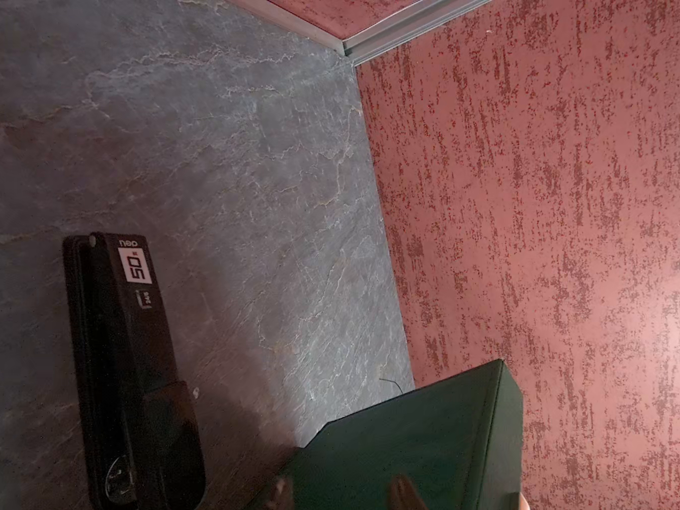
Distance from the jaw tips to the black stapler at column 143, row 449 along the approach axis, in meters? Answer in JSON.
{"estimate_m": 0.058}
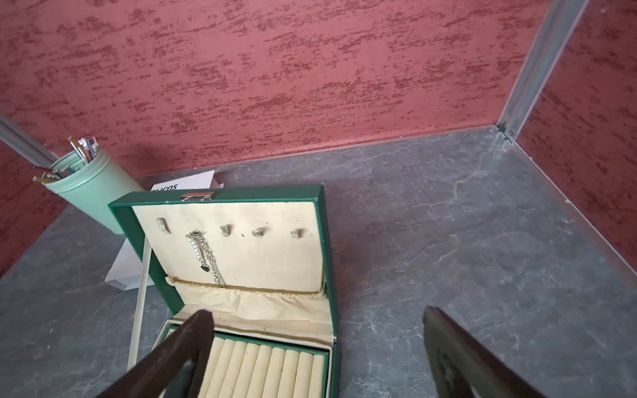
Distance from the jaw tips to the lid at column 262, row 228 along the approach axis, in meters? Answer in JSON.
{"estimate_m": 0.125}
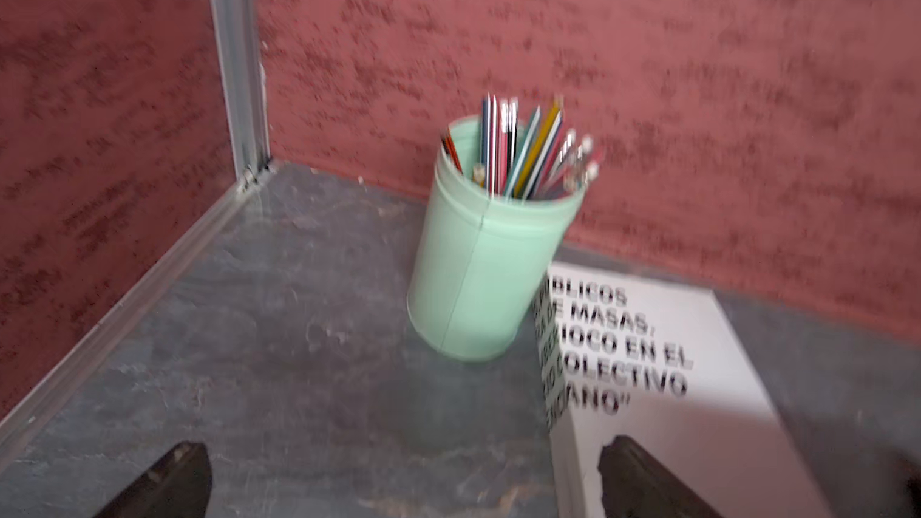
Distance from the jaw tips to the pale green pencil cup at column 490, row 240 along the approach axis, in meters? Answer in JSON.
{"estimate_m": 0.170}
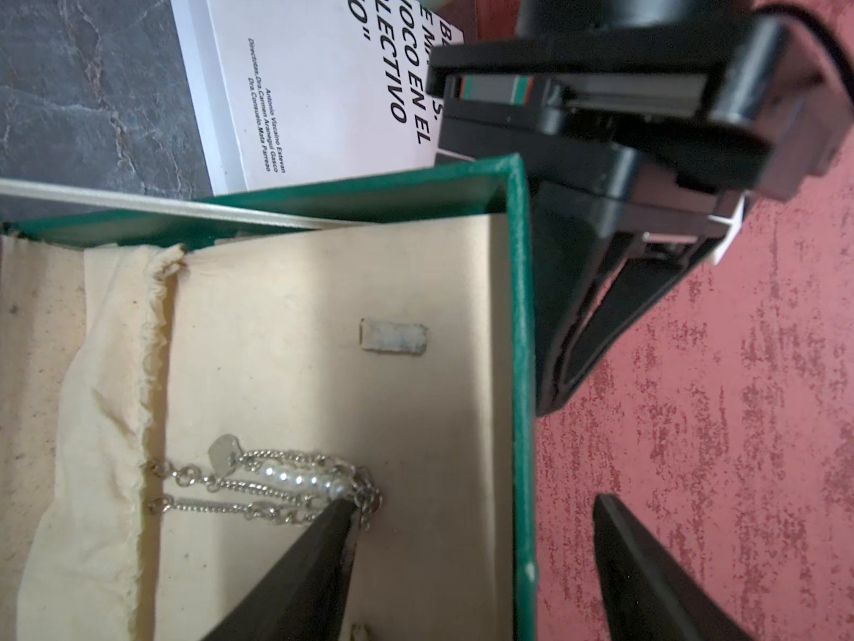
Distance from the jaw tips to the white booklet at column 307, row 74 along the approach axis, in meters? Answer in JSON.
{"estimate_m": 0.182}
